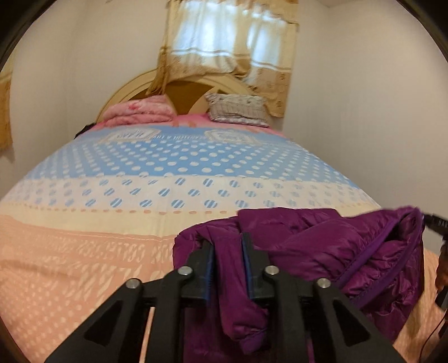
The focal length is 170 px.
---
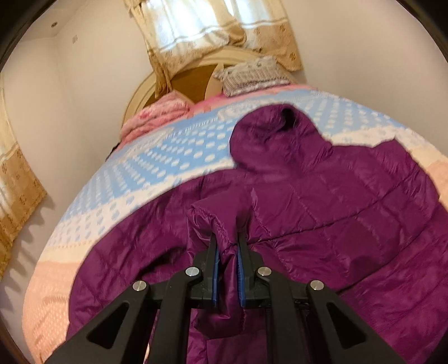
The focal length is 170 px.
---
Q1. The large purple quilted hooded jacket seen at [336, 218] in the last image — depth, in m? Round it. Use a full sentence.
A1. The large purple quilted hooded jacket seen at [336, 218] in the last image sits 0.17m from the camera.

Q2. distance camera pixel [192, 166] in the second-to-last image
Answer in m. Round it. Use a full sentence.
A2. The z-distance from the camera to pixel [192, 166] in the second-to-last image is 0.56m.

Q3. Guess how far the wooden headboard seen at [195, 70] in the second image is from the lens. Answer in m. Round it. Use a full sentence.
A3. The depth of the wooden headboard seen at [195, 70] in the second image is 1.28m.

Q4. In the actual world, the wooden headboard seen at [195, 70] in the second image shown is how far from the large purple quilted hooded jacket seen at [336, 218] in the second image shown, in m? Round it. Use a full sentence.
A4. The straight-line distance between the wooden headboard seen at [195, 70] in the second image shown and the large purple quilted hooded jacket seen at [336, 218] in the second image shown is 1.65m.

